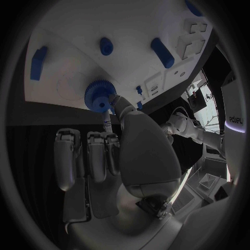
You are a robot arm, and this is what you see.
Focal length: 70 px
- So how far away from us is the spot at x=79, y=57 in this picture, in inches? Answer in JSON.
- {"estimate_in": 2.5}
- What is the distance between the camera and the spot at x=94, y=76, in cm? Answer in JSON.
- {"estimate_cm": 10.4}
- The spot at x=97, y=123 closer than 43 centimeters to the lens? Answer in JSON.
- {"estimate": true}
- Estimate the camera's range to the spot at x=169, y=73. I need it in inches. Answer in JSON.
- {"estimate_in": 6.1}
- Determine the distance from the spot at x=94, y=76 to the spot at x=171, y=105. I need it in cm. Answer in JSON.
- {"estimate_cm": 144.5}
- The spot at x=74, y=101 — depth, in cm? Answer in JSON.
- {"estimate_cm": 12.9}
